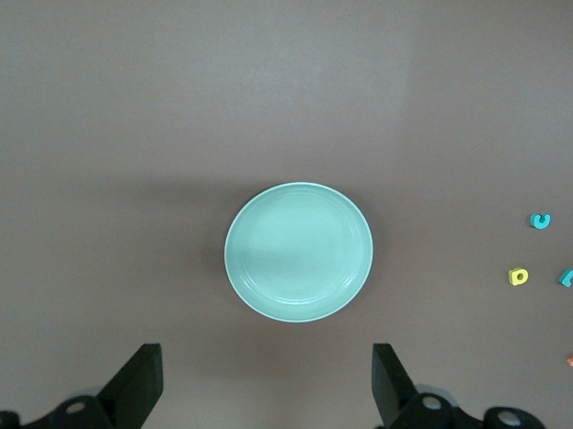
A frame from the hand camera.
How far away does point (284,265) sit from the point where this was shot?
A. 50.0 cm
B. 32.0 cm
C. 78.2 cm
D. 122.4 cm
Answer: A
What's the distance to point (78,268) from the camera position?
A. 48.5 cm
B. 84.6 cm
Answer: A
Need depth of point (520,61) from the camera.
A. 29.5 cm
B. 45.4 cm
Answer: B
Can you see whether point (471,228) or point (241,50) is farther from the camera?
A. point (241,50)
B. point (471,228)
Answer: B
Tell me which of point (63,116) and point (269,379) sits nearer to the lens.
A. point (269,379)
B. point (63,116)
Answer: B
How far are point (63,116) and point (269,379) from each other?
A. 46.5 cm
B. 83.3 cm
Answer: A
